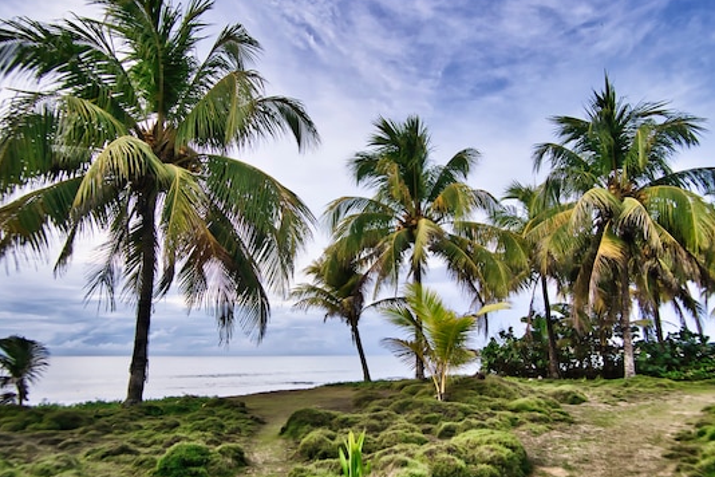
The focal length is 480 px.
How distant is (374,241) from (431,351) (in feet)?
17.5

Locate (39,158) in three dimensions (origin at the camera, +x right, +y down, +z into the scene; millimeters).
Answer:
(-4833, -1209, 7249)

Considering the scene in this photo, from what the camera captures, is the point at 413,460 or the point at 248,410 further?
the point at 248,410

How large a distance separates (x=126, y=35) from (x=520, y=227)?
13919 millimetres

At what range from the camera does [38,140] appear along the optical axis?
716cm

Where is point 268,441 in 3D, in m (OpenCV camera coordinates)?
(-1.25, 2.86, 6.75)

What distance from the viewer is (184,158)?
9342 millimetres

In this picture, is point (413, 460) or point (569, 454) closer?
point (413, 460)

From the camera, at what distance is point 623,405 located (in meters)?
9.20

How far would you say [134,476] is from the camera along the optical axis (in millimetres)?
4730

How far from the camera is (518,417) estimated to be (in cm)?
747

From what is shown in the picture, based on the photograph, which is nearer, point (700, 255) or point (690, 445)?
point (690, 445)

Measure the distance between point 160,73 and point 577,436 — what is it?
9415mm

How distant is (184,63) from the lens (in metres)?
9.58

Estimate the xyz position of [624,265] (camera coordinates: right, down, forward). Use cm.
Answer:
(709, 73, 1292)

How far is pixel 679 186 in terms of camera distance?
13.3 m

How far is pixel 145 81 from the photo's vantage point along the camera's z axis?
30.9 ft

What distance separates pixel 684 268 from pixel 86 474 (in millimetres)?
13452

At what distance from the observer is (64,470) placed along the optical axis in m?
4.59

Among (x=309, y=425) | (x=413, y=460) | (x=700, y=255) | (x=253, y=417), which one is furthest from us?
(x=700, y=255)

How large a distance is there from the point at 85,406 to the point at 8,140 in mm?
5155

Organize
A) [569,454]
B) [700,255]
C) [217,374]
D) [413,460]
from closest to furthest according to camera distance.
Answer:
[413,460] → [569,454] → [700,255] → [217,374]

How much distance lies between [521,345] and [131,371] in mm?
12161
